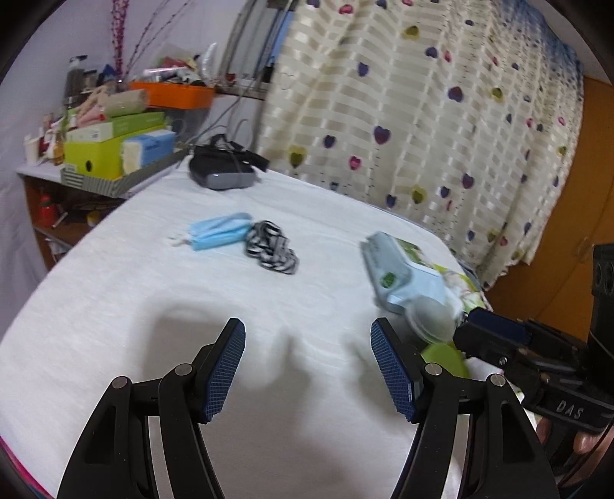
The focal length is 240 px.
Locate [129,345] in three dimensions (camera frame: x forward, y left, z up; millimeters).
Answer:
(160, 160, -77)

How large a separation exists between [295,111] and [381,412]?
721 millimetres

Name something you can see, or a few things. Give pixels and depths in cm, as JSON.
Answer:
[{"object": "blue face mask", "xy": [219, 232], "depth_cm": 28.8}, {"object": "black-and-white striped sock", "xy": [273, 248], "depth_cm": 29.7}, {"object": "green jar", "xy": [445, 359], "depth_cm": 18.9}, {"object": "wipes pack", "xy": [403, 273], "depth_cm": 30.0}, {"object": "cluttered shelf", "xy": [115, 154], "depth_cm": 33.7}, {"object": "black headset", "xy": [223, 169], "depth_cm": 41.5}]

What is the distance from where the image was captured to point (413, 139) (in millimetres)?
642

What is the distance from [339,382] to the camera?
0.682 ft

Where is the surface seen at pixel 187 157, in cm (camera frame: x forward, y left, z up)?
(53.0, 31.8, 27.3)

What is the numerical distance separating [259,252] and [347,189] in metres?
0.596

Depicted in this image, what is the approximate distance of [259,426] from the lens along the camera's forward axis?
0.501 ft

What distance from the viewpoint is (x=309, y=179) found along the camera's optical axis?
0.743m

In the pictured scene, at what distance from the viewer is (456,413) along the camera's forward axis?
0.050 metres

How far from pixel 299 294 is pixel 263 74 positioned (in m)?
0.784

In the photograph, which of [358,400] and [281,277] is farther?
[281,277]

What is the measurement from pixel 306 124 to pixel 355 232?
40.4cm

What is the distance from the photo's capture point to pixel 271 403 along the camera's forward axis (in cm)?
17.2

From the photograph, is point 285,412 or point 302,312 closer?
point 285,412

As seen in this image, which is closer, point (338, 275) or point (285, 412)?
point (285, 412)

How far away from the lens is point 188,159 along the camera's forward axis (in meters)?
0.519

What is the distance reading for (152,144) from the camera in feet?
1.258
